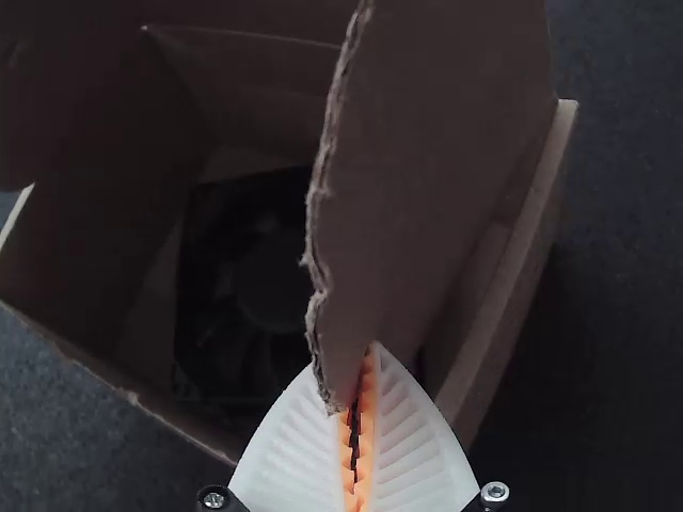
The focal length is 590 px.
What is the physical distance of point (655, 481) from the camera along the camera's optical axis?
179 millimetres

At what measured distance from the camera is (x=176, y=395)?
9.09 inches

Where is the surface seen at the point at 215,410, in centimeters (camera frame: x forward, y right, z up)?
(22.6, -5.4, -5.7)

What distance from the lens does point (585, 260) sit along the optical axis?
0.744ft

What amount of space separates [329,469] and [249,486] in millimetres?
17

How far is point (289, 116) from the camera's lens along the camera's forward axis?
0.249 metres

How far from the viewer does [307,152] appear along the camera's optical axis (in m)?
0.272

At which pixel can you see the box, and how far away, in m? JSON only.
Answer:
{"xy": [75, 321], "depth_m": 0.239}

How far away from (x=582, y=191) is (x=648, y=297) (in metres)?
0.057

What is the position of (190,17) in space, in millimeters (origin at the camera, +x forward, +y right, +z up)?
(204, -62, 99)

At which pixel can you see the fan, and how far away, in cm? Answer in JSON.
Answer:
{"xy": [257, 289], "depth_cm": 24.2}

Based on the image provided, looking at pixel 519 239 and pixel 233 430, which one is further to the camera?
pixel 233 430

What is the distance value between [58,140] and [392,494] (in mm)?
184

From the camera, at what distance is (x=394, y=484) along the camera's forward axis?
4.10 inches

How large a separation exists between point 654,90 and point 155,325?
27.8 centimetres

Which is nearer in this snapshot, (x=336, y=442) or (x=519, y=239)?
(x=336, y=442)

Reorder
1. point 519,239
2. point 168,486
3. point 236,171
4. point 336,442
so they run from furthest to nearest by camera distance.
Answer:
point 236,171 > point 168,486 > point 519,239 > point 336,442

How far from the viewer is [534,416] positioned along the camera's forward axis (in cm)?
20.5

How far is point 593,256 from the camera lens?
0.226m
